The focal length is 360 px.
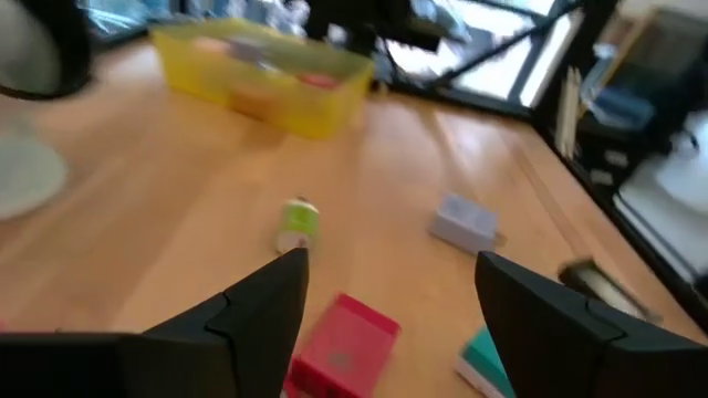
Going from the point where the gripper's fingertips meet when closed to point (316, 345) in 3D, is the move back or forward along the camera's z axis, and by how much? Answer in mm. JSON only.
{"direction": "forward", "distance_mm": 93}

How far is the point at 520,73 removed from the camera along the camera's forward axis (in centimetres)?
71.0

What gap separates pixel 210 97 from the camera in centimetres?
46.5

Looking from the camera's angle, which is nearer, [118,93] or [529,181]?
[118,93]

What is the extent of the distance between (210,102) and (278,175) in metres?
0.182

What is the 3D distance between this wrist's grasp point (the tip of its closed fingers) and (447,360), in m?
0.170

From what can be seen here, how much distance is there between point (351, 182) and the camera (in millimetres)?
397

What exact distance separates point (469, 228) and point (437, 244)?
34 millimetres

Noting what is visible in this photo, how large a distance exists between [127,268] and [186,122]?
0.230m

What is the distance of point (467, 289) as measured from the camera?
0.998 ft

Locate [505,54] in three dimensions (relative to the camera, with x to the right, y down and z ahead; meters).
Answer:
(0.276, -0.276, 0.663)

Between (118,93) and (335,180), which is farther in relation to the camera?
(118,93)

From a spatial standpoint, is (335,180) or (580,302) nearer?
(580,302)

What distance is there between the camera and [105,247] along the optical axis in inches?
10.04

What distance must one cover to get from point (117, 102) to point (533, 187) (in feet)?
1.767

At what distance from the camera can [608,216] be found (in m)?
0.469

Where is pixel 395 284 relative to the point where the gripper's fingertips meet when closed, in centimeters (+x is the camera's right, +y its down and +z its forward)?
(2.1, 4.7, 18.1)

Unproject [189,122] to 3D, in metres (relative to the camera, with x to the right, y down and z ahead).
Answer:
(-0.198, -0.095, 0.421)

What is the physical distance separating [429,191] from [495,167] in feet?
0.501

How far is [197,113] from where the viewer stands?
443 mm

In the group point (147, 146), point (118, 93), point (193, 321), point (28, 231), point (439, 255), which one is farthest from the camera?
point (118, 93)

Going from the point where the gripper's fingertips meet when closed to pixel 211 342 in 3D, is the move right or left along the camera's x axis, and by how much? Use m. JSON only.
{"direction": "left", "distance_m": 0.032}

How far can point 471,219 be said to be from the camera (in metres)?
0.339

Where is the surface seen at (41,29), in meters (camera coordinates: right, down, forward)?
(-0.206, -0.113, 0.231)

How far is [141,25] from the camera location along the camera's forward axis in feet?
1.994

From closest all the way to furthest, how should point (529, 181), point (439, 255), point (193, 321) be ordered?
point (193, 321) < point (439, 255) < point (529, 181)

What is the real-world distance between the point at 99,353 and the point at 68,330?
0.226 m
